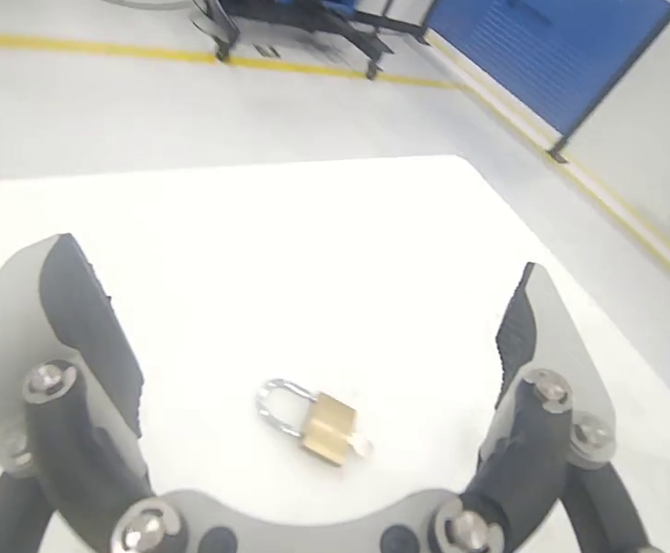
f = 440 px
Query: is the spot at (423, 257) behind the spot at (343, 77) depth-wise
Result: No.
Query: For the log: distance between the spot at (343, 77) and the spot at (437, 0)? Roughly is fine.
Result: Roughly 139 centimetres.
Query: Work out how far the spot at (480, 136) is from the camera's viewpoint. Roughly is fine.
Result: Roughly 269 centimetres.
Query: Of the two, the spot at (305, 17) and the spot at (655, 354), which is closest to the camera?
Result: The spot at (655, 354).
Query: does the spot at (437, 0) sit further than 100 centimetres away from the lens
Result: Yes.
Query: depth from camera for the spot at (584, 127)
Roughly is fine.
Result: Roughly 277 centimetres.
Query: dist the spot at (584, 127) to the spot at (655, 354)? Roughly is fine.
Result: Roughly 154 centimetres.
